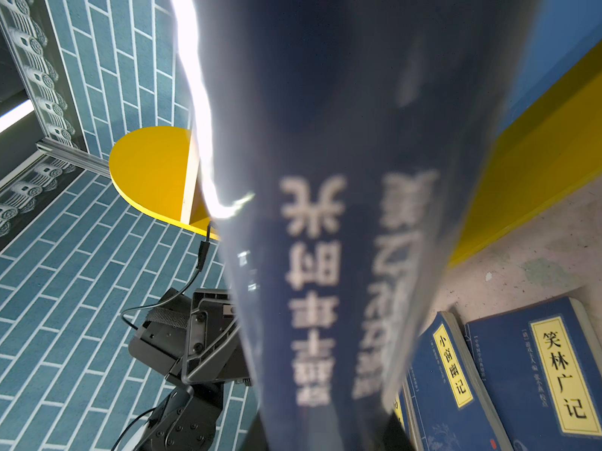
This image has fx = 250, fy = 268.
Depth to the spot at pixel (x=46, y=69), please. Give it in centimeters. Around 69.0 cm.
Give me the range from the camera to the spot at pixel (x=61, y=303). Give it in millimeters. 657 mm from the camera.
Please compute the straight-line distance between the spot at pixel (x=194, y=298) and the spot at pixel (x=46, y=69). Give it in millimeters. About 835 mm apart.
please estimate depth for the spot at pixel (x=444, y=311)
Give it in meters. 0.383 m or so.
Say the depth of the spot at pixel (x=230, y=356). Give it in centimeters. Somewhere near 17.7 cm.
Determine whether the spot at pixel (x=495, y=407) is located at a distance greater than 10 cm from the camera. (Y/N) Y
